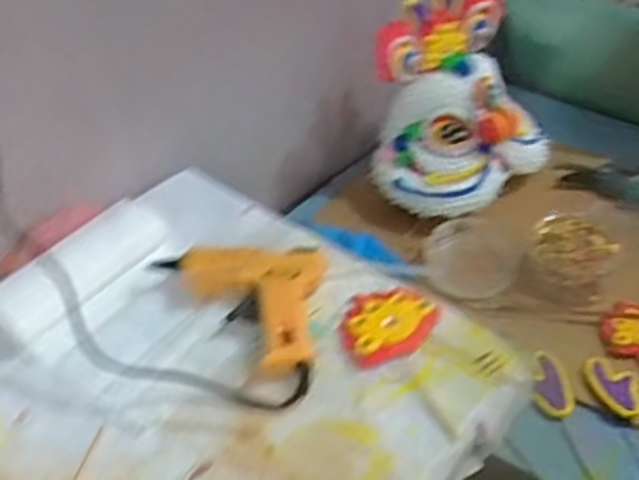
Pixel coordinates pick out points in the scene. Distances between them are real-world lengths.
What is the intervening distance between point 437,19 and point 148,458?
0.632 metres

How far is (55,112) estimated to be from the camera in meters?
0.759

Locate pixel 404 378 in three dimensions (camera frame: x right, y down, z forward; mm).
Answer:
(66, 108, 594)

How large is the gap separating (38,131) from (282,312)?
0.311 meters

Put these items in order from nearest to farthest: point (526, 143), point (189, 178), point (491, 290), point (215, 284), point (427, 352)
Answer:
point (427, 352) < point (215, 284) < point (189, 178) < point (491, 290) < point (526, 143)

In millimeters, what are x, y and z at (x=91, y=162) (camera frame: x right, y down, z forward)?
(-223, -75, 791)

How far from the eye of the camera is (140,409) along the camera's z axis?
1.961 ft

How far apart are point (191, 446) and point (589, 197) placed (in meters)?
0.641

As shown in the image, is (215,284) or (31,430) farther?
(215,284)

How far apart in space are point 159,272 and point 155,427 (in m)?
0.145

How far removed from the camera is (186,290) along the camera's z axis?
26.72 inches

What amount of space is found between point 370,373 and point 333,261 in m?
0.126

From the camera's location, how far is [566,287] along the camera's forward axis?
841 mm

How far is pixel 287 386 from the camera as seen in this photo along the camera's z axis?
1.950ft

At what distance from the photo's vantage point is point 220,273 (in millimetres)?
671

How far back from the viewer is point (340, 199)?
3.387 feet

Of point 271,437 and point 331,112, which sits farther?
point 331,112

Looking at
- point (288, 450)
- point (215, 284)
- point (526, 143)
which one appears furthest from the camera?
point (526, 143)

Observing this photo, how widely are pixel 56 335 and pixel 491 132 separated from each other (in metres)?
0.552

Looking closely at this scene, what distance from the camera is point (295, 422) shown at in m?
0.571

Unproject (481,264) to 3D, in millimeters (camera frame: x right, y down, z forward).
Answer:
(189, 28, 883)

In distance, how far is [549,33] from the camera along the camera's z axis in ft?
3.634

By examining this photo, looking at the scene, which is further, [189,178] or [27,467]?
[189,178]
